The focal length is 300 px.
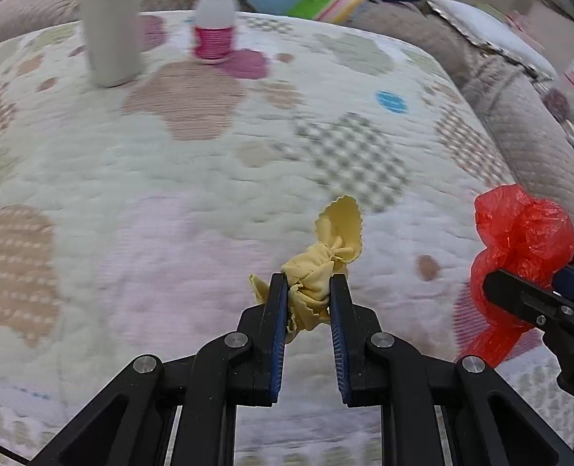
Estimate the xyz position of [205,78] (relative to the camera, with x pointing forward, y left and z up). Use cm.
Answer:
(26.9, 8.6, 15.5)

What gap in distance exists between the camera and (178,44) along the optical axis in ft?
0.96

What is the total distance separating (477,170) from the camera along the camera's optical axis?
0.29 meters

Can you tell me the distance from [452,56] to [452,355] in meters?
1.13

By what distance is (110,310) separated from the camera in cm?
15.9

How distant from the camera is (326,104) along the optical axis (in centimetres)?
28.3

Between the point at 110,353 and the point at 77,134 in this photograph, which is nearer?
the point at 110,353

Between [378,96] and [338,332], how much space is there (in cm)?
30.8

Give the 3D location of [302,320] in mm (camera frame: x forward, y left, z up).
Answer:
(117, -6, -35)

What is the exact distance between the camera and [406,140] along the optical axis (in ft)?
0.93

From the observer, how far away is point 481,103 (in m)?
0.89

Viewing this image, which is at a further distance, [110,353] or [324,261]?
[110,353]

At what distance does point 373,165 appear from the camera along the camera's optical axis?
254 millimetres

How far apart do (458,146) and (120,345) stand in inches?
14.89

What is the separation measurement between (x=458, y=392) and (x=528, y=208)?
0.12 metres

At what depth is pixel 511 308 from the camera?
108 mm

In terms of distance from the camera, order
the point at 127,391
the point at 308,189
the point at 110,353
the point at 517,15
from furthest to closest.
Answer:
the point at 517,15 > the point at 308,189 > the point at 110,353 > the point at 127,391

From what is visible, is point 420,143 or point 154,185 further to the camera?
point 420,143

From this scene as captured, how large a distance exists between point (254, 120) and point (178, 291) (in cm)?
16.1

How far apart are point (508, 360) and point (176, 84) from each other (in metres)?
0.40

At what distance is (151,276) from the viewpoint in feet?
0.57

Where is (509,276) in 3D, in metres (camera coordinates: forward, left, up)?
(0.112, -0.104, -0.023)

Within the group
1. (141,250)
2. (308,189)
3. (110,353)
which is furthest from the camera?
(308,189)
